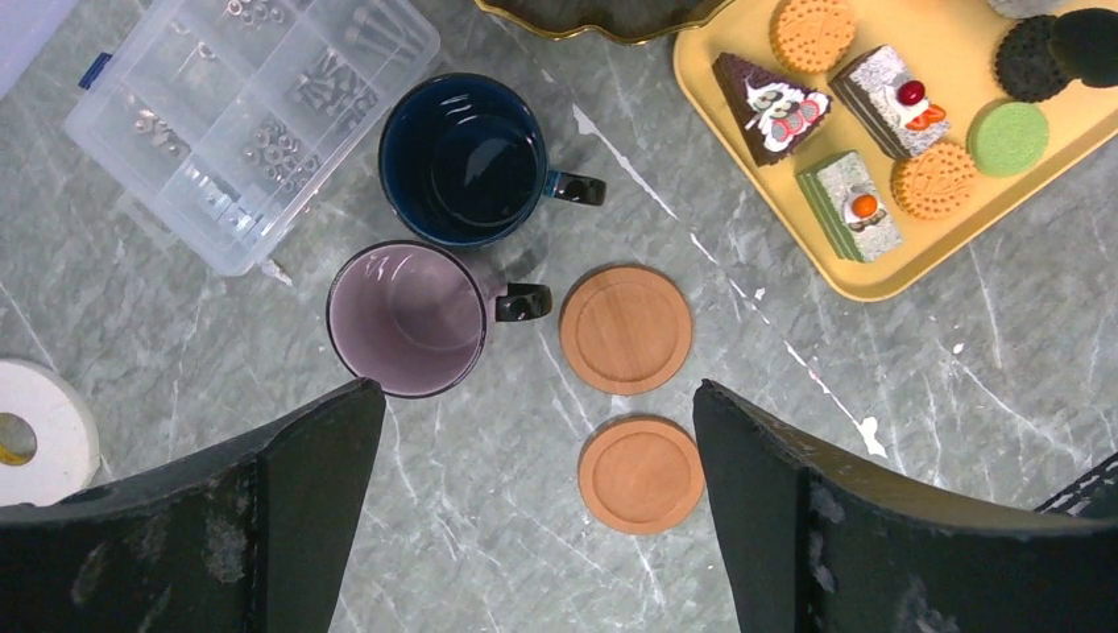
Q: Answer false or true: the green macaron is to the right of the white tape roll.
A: True
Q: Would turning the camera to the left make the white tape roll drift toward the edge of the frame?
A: No
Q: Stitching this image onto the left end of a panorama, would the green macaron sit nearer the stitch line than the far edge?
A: Yes
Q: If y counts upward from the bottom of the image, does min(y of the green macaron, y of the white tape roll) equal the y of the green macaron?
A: No
